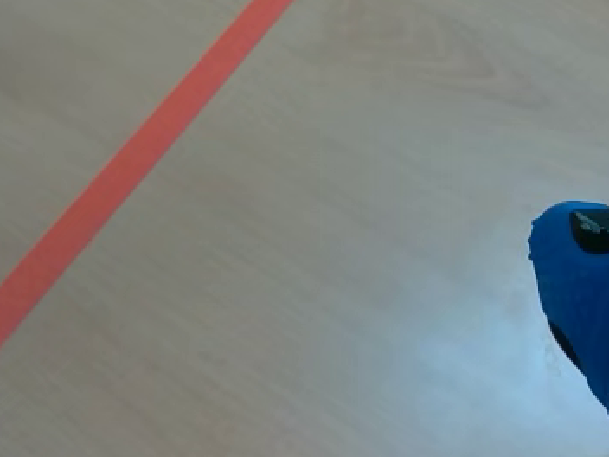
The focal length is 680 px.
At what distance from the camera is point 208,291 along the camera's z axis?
1.027 feet

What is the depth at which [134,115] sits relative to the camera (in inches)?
13.96

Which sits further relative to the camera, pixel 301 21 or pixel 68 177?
pixel 301 21

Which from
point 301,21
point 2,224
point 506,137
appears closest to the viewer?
point 2,224

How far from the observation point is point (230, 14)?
386mm

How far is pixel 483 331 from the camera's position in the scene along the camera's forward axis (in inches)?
12.14

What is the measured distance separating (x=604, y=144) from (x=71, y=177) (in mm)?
275

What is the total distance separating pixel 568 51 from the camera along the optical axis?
378 millimetres

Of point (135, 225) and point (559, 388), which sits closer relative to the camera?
point (559, 388)

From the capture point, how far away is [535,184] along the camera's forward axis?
34.1 cm

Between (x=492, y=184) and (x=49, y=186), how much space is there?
221mm

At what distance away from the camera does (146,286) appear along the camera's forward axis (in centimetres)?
31.4

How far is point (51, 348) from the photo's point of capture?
30.0 centimetres

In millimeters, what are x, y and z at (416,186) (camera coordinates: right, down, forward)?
(56, -21, 339)

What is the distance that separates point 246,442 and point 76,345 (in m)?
0.086

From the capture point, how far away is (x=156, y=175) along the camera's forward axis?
1.112ft

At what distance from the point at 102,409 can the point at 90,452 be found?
0.058 feet

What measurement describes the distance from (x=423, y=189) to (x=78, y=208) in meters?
0.169

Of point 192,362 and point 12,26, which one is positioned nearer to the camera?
point 192,362

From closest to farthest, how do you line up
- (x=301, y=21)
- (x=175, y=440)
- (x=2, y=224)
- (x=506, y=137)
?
(x=175, y=440) < (x=2, y=224) < (x=506, y=137) < (x=301, y=21)

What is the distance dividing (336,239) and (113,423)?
128mm

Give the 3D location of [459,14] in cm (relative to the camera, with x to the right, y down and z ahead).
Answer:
(9.0, -12.5, 38.9)

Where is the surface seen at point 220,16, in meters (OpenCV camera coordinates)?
(-0.048, -0.121, 0.385)
